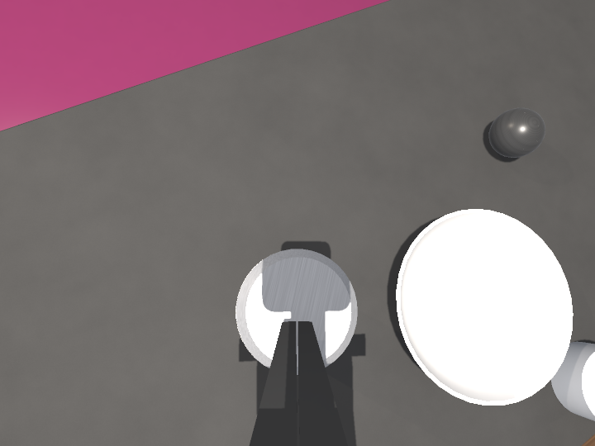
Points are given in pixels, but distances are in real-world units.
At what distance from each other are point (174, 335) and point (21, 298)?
0.110 m

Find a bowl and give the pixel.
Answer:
(484,307)

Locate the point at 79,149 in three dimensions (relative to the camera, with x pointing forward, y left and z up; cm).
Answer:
(28.2, 17.0, 5.8)

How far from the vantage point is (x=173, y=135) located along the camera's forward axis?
0.295 metres

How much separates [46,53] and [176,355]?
1.191 m

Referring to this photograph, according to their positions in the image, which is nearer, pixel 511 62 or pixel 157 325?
pixel 157 325

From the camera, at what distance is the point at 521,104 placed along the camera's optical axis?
352mm

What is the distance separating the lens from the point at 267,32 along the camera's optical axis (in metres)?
1.186

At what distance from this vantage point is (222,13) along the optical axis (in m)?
1.175

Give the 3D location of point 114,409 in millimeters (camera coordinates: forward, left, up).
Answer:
(253, 128, -130)

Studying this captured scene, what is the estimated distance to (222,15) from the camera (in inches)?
46.22

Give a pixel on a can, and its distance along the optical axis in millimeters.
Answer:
(296, 299), 153 millimeters

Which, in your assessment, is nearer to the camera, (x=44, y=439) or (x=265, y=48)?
(x=44, y=439)

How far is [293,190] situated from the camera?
30.2 centimetres

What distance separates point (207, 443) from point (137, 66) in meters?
1.134

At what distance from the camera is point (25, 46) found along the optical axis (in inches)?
41.74

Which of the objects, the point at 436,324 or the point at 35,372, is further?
the point at 436,324

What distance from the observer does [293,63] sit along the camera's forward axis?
32.4 cm

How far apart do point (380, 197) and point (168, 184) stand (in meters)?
0.175

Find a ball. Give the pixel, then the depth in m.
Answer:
[516,132], 0.301 m
